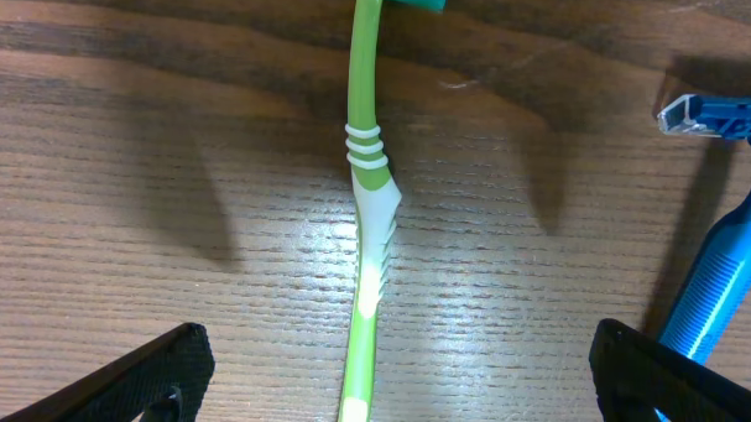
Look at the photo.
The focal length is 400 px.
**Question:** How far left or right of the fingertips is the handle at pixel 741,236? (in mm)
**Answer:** right: 86

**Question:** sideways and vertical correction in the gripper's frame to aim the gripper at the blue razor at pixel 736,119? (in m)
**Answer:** right: 0.080; up: 0.049

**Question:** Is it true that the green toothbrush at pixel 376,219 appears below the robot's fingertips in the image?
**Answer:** no

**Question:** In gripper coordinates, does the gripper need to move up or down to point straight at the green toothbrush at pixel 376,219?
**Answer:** up

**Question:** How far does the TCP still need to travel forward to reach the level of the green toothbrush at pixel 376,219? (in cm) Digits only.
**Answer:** 1.4

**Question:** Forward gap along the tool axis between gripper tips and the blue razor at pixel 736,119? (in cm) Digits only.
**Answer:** 1.9

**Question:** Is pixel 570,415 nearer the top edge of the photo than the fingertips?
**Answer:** no

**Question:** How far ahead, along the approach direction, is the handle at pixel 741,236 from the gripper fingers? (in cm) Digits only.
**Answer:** 1.2

